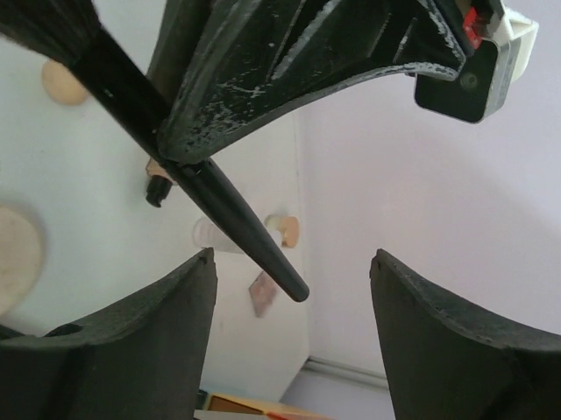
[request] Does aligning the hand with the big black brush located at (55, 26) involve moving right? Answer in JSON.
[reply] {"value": false}
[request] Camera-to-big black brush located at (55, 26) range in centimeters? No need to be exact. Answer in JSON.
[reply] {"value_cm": 7}
